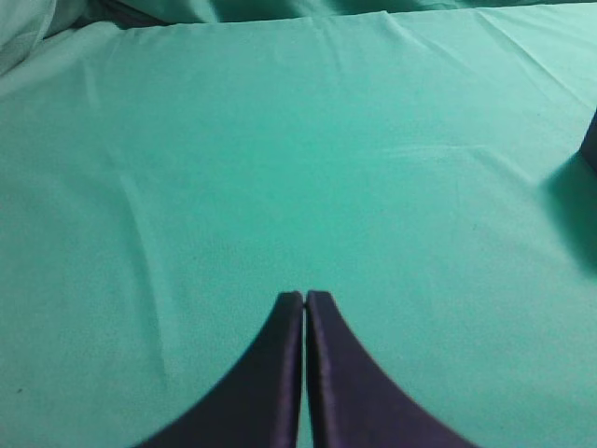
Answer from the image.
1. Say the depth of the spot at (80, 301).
Roughly 11.6 inches.
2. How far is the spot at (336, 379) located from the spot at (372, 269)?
Roughly 8.9 inches.
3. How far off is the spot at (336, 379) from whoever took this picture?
Roughly 3.0 inches.
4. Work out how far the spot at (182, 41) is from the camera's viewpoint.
Roughly 22.7 inches.
